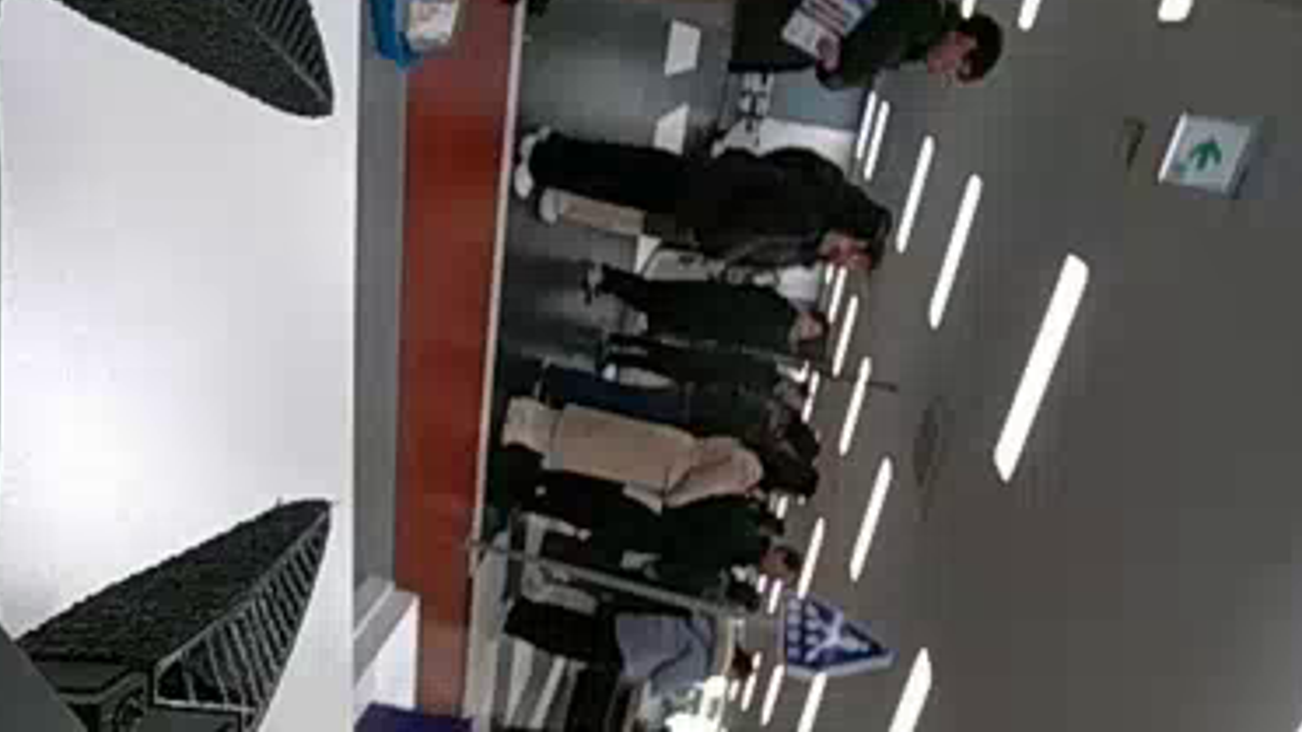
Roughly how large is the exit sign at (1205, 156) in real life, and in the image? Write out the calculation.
Actual size ≈ 23.7 cm
Edges: (1199, 188), (1214, 119)
Size in the image = sqrt((1214 - 1199)^2 + (188 - 119)^2) = 71 px
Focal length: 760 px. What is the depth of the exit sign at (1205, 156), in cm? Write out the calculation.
Distance from the camera = focal length * actual size / size in the image = 760 * 23.7 / 71 = 253.7 cm
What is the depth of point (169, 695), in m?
0.120
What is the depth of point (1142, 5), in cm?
379.8
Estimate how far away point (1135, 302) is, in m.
3.271
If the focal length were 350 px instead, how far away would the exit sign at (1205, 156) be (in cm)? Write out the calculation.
Distance from the camera = focal length * actual size / size in the image = 350 * 23.7 / 71 = 116.8 cm
